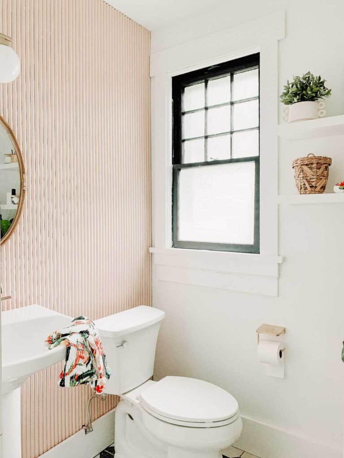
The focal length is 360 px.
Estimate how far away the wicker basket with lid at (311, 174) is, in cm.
160.9
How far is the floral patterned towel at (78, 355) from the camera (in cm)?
130.0
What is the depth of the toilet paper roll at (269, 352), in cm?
180.0
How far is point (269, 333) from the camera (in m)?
1.85
